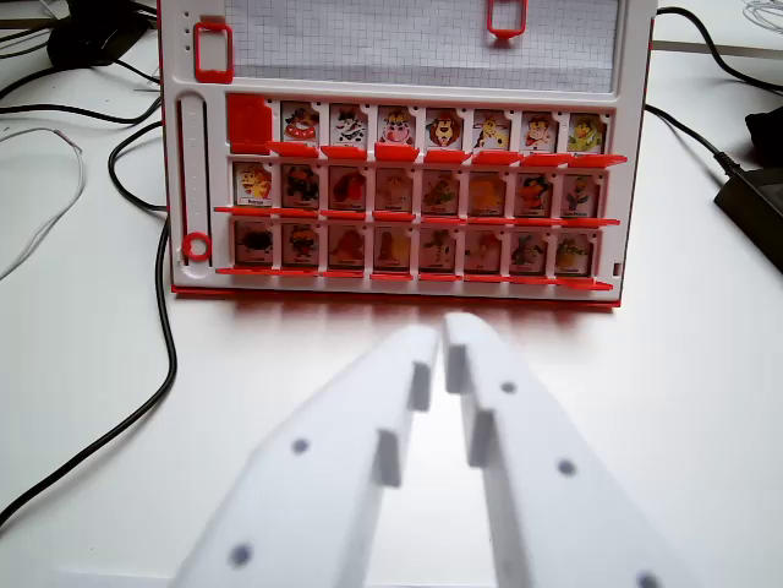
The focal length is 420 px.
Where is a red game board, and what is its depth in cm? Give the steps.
Location: (398, 159)
Edges: (166, 148), (635, 153)
Apparent size = √((635 - 166)² + (153 - 148)²) = 469 px
Actual size ≈ 30.2 cm
Distance from the camera = focal length × actual size / apparent size = 420 × 30.2 / 469 = 27.0 cm
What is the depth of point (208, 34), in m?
0.260
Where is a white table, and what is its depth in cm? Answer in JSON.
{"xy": [697, 368], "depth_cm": 27.3}
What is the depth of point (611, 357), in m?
0.277
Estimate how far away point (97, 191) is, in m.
0.354
